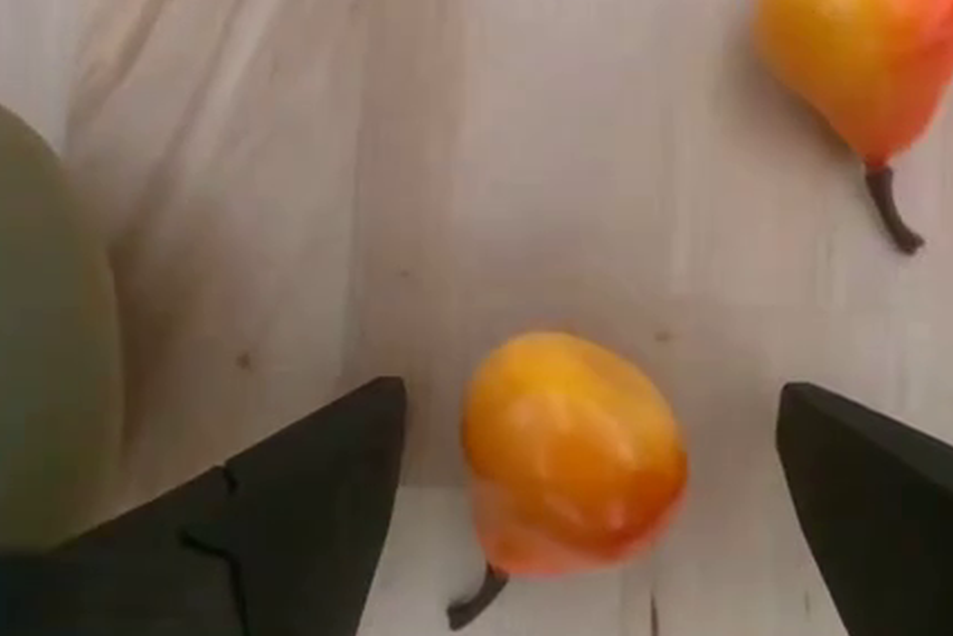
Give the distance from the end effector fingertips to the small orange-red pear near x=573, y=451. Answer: Approx. 24 millimeters.
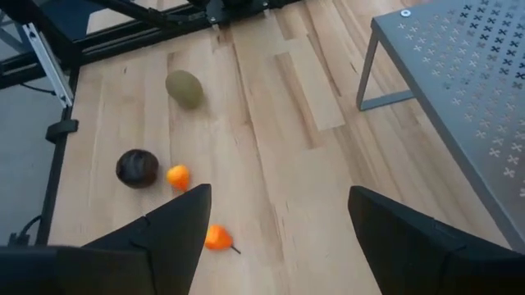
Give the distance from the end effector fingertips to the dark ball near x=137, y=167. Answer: Approx. 317 millimeters.
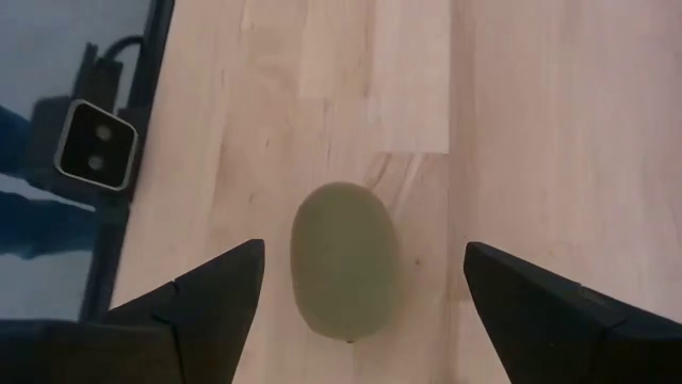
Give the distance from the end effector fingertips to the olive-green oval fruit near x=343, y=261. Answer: Approx. 38 millimeters.
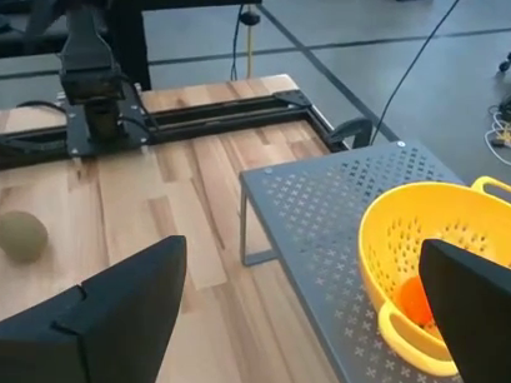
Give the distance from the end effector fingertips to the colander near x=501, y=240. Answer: Approx. 276 millimeters.
